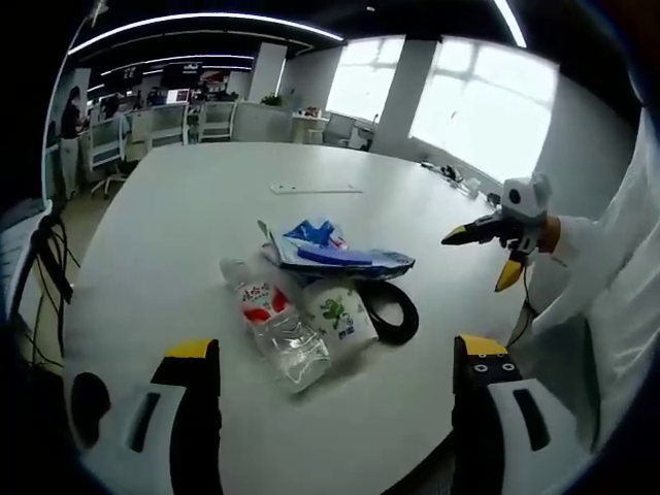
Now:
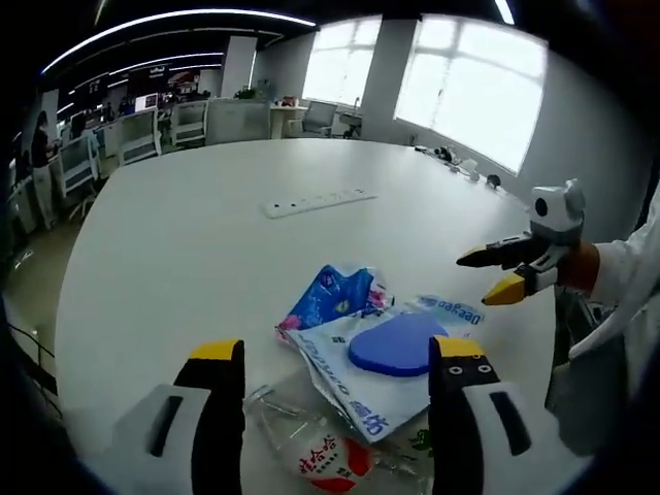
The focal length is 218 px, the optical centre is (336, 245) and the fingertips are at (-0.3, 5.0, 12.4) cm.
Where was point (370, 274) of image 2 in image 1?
[331, 225]
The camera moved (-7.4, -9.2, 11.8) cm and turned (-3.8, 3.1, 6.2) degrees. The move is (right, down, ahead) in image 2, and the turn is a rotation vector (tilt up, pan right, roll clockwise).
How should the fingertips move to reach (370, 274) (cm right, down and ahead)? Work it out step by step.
Same point in image 1: (331, 225)
Lens distortion: small
Corrected for the turn = (331, 225) rotated by (3.8, -3.1, -6.2) degrees = (316, 212)
Parallax in y = 212 − 274 = -62 px
Pixels from centre = 212 − 245 = -33 px
Depth = (focal length × move down − pixels from centre × move ahead) / parallax = (218 × (-9.2) − (-33) × 11.8) / (-62) = (-2005.6 − (-389.4)) / (-62) = -1616.2 / (-62) = 26.1 cm
Right of the camera = (x − centre x) × depth / focal length = (370 − 336) × 26.1 / 218 = 4.1 cm
Down from the camera = (y − centre y) × depth / focal length = (274 − 245) × 26.1 / 218 = 3.5 cm
From the fingertips = (right, down, depth) − fingertips = (4.1, 3.5, 26.1) − (-0.3, 5.0, 12.4) = (4.4, -1.5, 13.7) cm
If I closed now, would that point be between the fingertips? no
